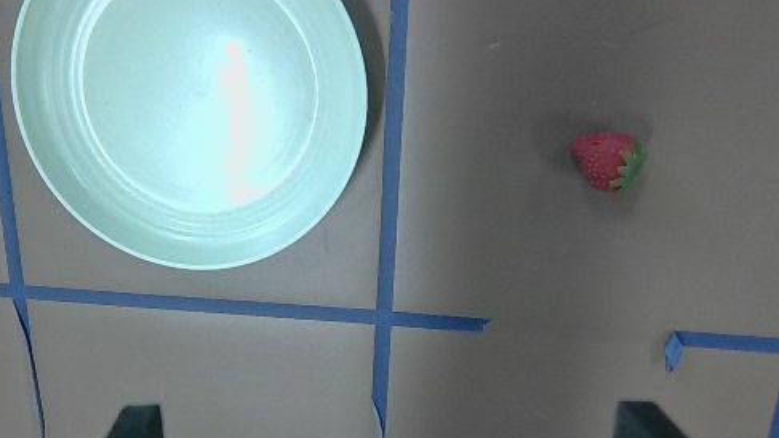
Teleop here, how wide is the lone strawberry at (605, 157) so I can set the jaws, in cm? approx. 3.1 cm
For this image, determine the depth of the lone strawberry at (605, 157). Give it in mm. approx. 380 mm
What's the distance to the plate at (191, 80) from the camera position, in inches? approx. 16.3 in
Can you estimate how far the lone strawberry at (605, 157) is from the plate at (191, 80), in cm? approx. 22.4 cm
